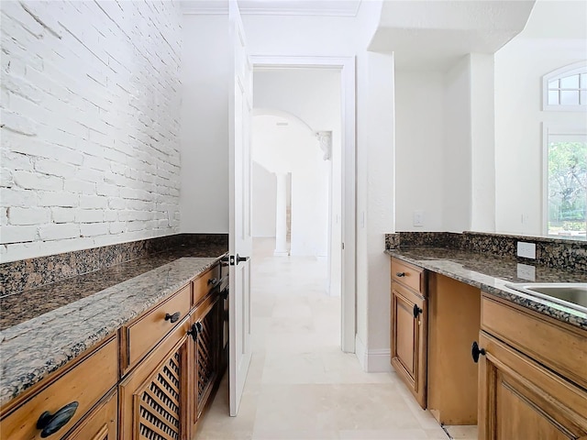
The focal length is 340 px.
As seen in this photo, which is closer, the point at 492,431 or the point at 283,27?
the point at 492,431

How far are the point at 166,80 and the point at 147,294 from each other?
193 centimetres

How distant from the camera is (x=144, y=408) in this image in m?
1.08

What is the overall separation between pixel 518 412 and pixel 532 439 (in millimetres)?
80

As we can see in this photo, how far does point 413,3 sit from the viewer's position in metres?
2.02

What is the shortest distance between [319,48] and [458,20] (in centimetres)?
104

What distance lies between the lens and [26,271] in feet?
3.81

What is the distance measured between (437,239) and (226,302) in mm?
1637

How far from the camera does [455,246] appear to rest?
98.0 inches

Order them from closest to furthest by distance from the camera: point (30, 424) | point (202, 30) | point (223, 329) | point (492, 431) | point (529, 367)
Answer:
point (30, 424), point (529, 367), point (492, 431), point (223, 329), point (202, 30)

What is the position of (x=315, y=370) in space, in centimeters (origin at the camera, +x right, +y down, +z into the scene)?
(15, 107, 243)

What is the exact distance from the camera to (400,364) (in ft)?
7.24

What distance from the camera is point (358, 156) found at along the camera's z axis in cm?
268

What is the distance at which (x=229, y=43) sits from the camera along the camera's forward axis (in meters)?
1.86

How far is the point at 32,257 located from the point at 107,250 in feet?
1.59

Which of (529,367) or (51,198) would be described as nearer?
(529,367)

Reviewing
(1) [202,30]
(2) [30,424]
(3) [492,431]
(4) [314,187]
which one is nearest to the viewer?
(2) [30,424]

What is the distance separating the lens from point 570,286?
1212 millimetres

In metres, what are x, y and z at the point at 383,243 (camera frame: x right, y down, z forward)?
(0.64, 0.17, 2.43)

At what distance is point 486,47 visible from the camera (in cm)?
226

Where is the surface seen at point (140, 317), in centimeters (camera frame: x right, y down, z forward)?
(-46, 30, 103)

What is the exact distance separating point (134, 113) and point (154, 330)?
1.43 metres
